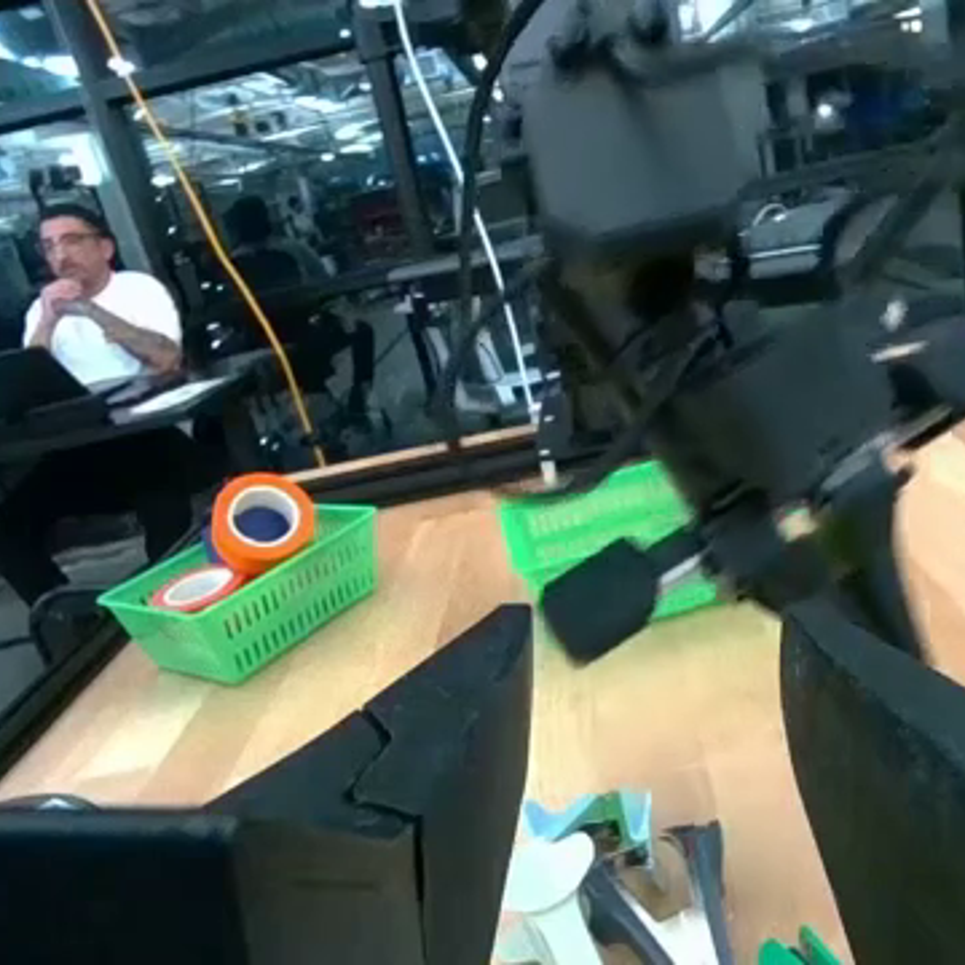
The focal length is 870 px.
What's the z-distance of the red tape roll at <264, 499> from the camera (centimeters)? Roughly is fine. Spell it out. -> Fifty-seven centimetres
Planning a pinch grasp on the red tape roll at <264, 499>: how wide is it (centimeters)? Roughly is fine. Spell it out. -> Six centimetres
